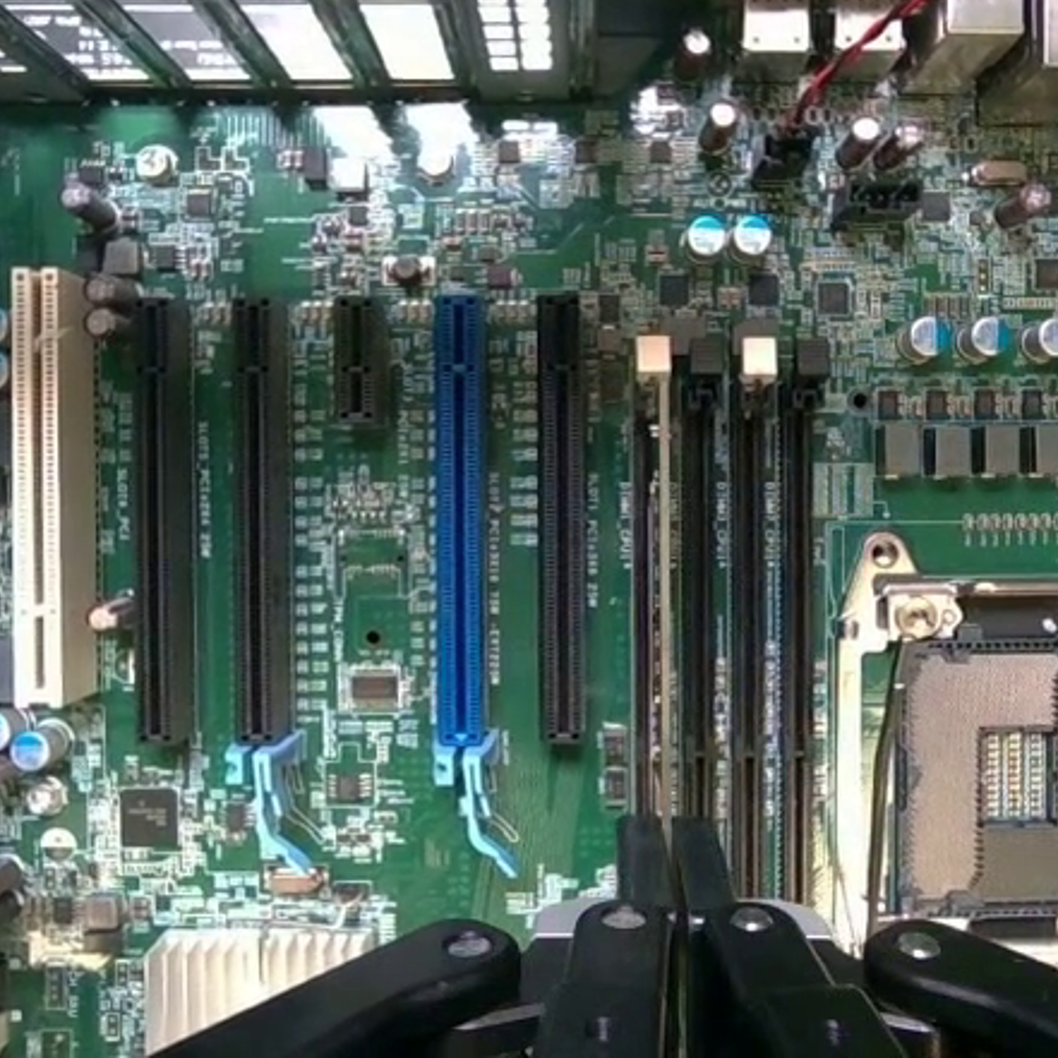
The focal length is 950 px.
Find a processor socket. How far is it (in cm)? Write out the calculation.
Location: (1020, 747)
Edge pixels: (1014, 646), (1014, 912)
Size in pixels = 912 - 646 = 266 px
Physical size ≈ 5.6 cm
Distance = focal length * physical size / size in pixels = 950 * 5.6 / 266 = 20.0 cm
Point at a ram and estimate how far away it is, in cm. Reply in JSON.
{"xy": [660, 581], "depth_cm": 19.0}
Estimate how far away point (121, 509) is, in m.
0.196
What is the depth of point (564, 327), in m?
0.193
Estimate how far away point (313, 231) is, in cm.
19.7
